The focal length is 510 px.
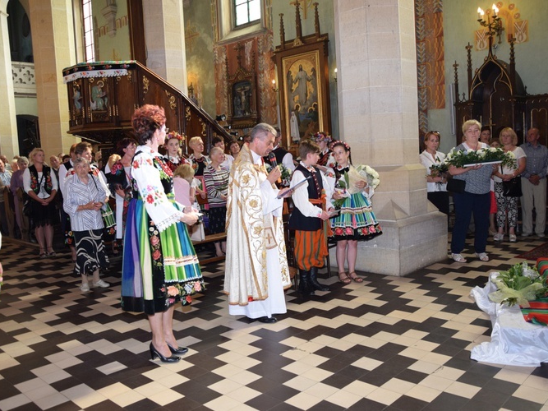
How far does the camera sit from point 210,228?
7515 millimetres

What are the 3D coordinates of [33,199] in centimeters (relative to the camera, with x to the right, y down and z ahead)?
(-393, -10, 819)

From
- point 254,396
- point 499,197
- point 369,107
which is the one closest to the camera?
point 254,396

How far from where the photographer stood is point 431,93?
11986mm

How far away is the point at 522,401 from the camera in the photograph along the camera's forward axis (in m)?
3.08

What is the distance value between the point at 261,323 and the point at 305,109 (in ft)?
34.4

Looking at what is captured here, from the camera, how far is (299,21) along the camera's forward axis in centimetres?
1426

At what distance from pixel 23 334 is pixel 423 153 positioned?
5.42 metres

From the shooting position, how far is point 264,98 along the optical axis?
15.7 meters

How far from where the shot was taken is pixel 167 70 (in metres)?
9.43

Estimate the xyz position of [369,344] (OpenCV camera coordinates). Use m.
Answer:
(0.76, 1.11, 4.09)

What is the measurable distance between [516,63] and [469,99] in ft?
3.70

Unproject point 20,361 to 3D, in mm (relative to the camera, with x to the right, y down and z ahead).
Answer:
(-2072, 1271, 4098)

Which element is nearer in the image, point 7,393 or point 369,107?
point 7,393

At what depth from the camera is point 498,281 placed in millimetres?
4211

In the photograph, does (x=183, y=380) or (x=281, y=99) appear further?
(x=281, y=99)

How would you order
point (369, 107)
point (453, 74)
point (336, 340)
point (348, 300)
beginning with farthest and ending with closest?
point (453, 74) > point (369, 107) > point (348, 300) > point (336, 340)

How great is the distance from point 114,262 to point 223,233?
74.9 inches

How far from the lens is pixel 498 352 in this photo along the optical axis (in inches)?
144

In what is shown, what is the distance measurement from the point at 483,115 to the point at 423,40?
239 centimetres

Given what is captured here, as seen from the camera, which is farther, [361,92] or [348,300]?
[361,92]

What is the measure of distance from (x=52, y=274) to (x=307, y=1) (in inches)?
414

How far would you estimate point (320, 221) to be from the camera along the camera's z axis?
5.35 m
